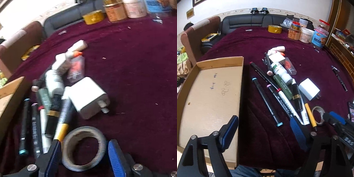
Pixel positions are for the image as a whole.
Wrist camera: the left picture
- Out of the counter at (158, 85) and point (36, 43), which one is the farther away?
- Point (36, 43).
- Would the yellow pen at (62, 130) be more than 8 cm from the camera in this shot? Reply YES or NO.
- YES.
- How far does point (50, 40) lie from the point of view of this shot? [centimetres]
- 68.2 cm.
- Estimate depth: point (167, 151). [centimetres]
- 10.6 cm.
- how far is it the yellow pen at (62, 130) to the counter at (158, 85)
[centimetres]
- 15.7 cm.
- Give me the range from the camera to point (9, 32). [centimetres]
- 199.1 cm.
